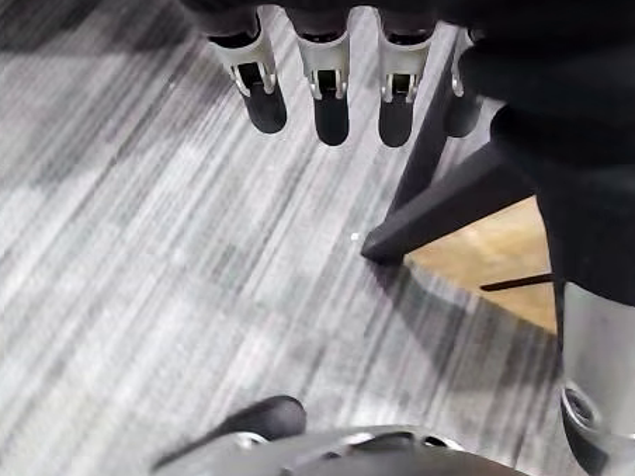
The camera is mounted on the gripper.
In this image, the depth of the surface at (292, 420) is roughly 54.6 cm.
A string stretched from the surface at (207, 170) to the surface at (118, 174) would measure 11.1 cm.
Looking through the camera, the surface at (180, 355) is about 56.8 cm away.
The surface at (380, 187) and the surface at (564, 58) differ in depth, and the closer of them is the surface at (564, 58).
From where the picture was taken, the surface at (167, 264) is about 59.3 cm away.
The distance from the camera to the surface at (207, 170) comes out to 63.1 cm.
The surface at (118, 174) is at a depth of 61.5 cm.
